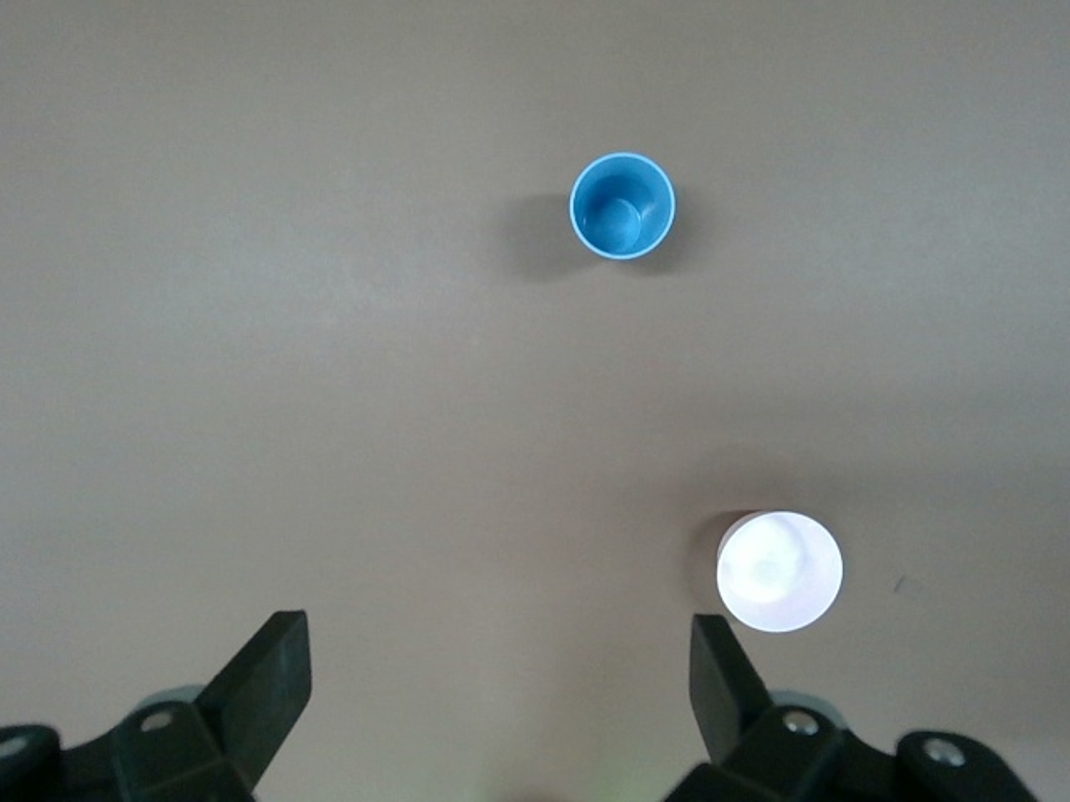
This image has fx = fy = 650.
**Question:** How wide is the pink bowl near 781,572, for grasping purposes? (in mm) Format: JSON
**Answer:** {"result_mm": 120}

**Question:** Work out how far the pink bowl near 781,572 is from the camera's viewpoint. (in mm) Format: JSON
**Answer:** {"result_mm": 633}

